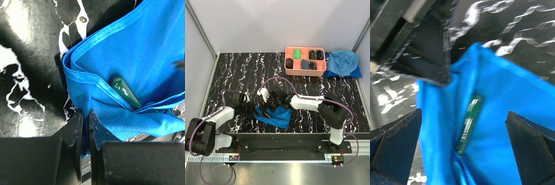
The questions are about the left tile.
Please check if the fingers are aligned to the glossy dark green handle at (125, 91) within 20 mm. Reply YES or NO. NO
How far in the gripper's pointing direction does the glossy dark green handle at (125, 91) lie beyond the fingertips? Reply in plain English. The approach depth from the fingertips to the glossy dark green handle at (125, 91) is about 2.9 cm.
